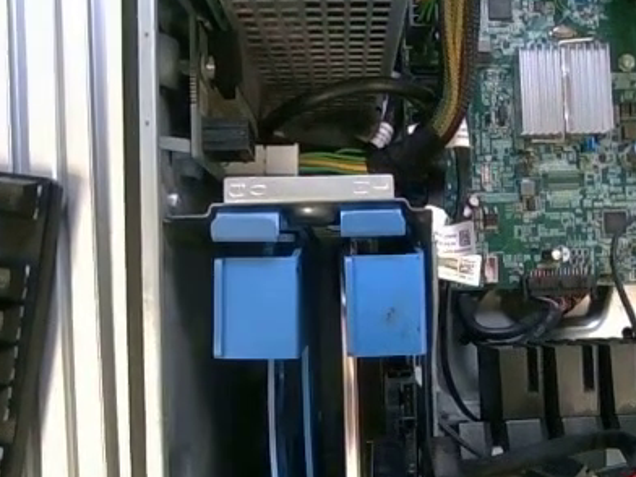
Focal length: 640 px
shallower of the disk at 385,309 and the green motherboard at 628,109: the disk
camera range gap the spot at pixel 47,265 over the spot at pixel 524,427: 10 centimetres
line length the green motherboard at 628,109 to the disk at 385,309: 21 centimetres
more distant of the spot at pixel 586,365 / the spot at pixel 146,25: the spot at pixel 586,365
